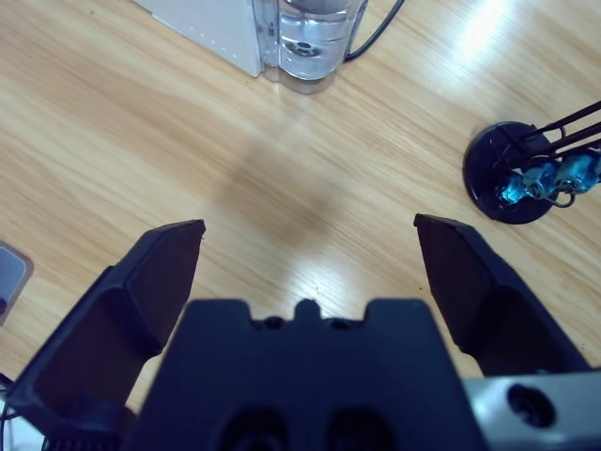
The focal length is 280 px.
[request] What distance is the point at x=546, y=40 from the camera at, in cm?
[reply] 31.4 centimeters
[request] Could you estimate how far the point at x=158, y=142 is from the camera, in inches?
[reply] 10.9 inches
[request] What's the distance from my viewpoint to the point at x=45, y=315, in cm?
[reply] 26.1 centimeters
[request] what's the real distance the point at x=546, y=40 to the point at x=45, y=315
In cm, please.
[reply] 61.5 centimeters
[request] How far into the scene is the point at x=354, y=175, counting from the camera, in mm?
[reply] 291 millimeters
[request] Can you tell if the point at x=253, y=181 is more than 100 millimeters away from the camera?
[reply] yes
